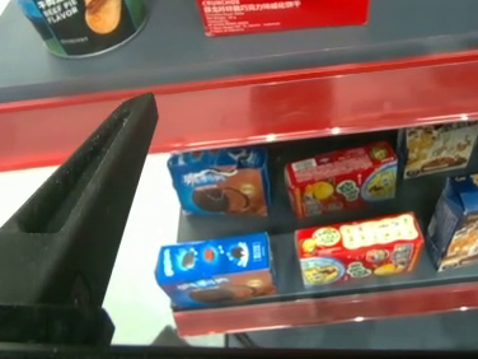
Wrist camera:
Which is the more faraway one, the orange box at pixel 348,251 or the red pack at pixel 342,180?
red pack
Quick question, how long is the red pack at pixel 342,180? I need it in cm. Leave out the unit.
14.9
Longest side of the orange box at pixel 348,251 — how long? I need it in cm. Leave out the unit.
14.2
